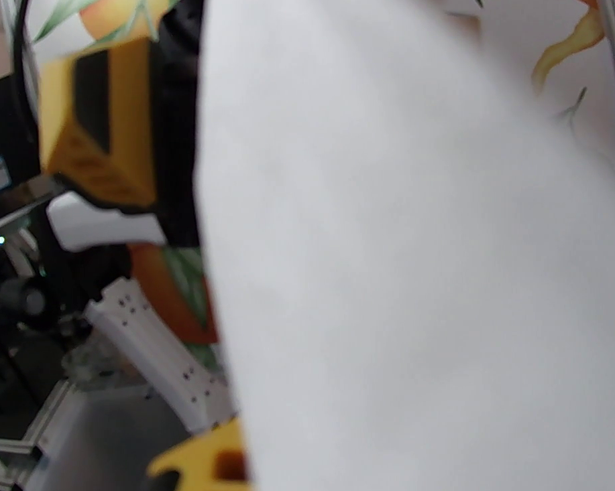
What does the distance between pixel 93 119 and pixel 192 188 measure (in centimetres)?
7.0

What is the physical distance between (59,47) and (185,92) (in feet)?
2.086

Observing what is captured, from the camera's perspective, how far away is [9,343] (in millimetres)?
3093

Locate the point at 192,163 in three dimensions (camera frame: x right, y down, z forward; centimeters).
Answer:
(-4.3, -3.0, 16.3)

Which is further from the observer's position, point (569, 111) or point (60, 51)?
point (569, 111)

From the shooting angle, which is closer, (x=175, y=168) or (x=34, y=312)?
(x=175, y=168)

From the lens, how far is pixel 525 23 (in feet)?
1.969

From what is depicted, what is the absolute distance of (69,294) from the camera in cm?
42.3

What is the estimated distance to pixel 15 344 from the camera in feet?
10.299

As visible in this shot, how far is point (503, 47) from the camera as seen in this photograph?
2.030 ft

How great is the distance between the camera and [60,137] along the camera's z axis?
93 millimetres

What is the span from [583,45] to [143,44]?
77.5 cm

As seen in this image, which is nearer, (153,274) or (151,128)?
(151,128)

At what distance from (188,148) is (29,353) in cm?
365.7

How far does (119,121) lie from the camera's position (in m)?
0.115

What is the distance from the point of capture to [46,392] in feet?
7.857

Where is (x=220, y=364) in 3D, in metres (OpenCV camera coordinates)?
(-0.168, 0.232, 0.839)
